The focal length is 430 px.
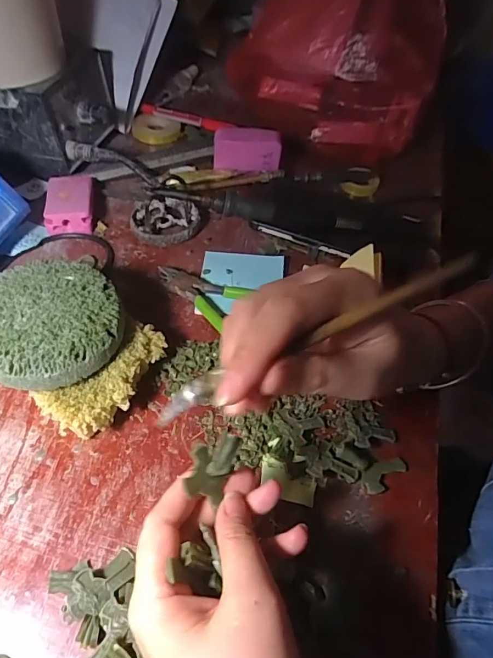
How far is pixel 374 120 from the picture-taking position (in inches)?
20.97

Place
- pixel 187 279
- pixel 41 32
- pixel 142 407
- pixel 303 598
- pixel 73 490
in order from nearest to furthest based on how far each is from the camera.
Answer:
pixel 303 598, pixel 73 490, pixel 142 407, pixel 187 279, pixel 41 32

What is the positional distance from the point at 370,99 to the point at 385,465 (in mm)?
415

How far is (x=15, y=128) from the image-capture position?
45.5 centimetres

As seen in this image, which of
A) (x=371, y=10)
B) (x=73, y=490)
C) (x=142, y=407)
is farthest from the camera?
(x=371, y=10)

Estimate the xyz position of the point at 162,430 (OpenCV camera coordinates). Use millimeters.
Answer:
(-63, 76, 302)

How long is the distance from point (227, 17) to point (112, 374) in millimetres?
716

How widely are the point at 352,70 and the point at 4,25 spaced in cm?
34.8

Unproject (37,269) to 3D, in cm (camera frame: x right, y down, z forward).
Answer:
(-15.5, -4.1, 31.1)

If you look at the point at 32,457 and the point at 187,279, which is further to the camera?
the point at 187,279

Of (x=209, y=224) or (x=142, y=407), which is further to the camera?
(x=209, y=224)

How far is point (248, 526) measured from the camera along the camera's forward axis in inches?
7.82

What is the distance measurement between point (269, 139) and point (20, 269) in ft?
0.980

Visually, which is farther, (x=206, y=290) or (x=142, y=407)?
(x=206, y=290)

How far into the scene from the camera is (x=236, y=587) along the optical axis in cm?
16.3

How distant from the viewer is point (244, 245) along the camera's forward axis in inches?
17.72

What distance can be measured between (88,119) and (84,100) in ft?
0.071

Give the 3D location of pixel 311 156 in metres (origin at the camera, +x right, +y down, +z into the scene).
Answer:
(0.072, -0.196, 0.556)

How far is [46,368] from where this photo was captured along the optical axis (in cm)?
26.3

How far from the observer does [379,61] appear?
1.710ft

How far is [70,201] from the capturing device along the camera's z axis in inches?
17.07

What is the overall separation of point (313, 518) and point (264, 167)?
382mm

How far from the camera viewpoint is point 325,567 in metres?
0.246
